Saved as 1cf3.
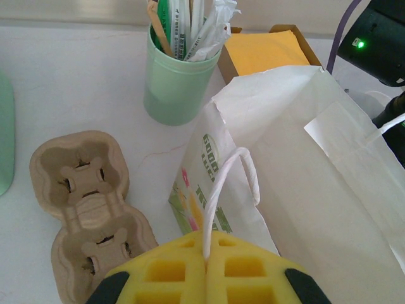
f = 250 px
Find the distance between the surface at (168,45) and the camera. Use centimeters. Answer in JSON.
{"result_cm": 33.8}
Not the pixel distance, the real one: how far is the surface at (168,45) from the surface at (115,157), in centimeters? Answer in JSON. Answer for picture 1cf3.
{"result_cm": 16.6}
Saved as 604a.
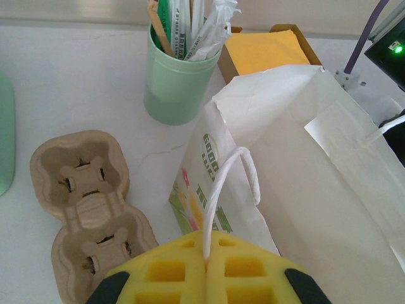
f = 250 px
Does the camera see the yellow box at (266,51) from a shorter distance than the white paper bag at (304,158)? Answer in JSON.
{"result": false}
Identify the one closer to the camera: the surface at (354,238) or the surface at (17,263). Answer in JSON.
{"result": "surface at (354,238)"}
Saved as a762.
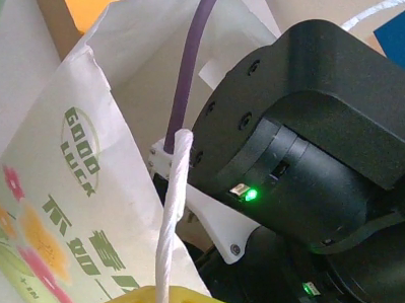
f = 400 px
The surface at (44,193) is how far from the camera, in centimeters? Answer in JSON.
{"result_cm": 19.5}
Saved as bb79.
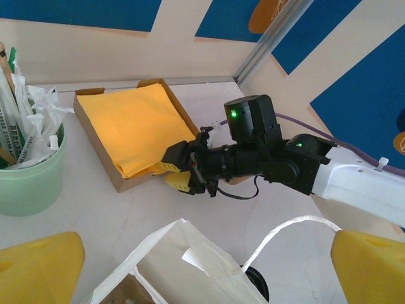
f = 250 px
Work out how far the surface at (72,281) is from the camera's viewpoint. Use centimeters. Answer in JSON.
{"result_cm": 8.9}
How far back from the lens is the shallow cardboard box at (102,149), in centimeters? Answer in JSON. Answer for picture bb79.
{"result_cm": 45.2}
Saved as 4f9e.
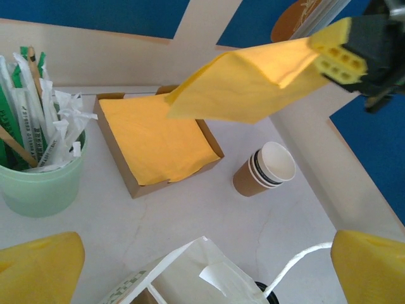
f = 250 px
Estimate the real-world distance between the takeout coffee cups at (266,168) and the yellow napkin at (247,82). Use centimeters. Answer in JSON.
{"result_cm": 24.9}
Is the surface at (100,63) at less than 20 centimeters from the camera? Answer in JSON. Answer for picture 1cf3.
{"result": false}
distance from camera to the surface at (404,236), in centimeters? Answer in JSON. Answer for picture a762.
{"result_cm": 15.3}
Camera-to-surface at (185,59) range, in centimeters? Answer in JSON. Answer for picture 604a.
{"result_cm": 33.8}
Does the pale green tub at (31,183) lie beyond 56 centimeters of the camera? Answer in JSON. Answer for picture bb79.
{"result": false}
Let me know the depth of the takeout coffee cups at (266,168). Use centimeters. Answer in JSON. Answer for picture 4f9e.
{"result_cm": 47.6}
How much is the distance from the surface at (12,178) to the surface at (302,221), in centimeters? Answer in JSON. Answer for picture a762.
{"result_cm": 15.9}
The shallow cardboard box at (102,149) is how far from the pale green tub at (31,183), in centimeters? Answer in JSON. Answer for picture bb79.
{"result_cm": 15.7}
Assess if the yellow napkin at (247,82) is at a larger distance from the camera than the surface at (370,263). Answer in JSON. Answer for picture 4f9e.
{"result": true}
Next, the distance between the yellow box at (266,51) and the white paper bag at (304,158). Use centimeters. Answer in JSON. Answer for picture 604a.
{"result_cm": 35.6}
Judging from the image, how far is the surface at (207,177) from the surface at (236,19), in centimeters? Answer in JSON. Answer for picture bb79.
{"result_cm": 46.0}
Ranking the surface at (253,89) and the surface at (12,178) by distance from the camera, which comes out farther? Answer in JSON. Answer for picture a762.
{"result": "surface at (12,178)"}
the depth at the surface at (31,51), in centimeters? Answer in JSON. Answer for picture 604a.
{"result_cm": 45.0}
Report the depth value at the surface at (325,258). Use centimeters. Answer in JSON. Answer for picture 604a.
{"result_cm": 25.9}
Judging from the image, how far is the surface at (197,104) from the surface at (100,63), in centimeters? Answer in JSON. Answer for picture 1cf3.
{"result_cm": 21.3}
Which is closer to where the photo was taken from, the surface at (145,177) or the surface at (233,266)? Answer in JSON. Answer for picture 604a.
{"result": "surface at (233,266)"}
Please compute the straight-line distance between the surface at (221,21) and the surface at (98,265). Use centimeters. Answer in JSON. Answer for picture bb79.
{"result_cm": 60.2}
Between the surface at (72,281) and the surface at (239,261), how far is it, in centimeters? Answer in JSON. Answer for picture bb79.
{"result_cm": 47.2}
